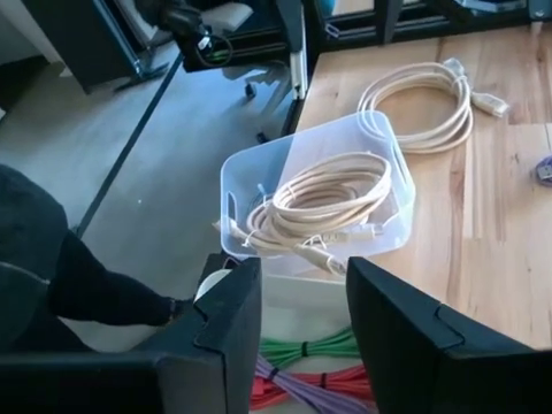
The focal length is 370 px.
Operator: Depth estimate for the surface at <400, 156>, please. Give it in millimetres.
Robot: Approx. 363 millimetres
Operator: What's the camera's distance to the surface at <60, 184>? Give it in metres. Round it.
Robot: Approx. 2.38 metres
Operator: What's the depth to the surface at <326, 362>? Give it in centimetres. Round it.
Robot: Approx. 36 centimetres
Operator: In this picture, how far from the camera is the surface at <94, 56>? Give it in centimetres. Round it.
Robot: Approx. 278 centimetres
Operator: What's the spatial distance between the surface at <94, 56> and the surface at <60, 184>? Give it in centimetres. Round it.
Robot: Approx. 106 centimetres
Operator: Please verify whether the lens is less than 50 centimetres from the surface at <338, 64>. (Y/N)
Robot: N
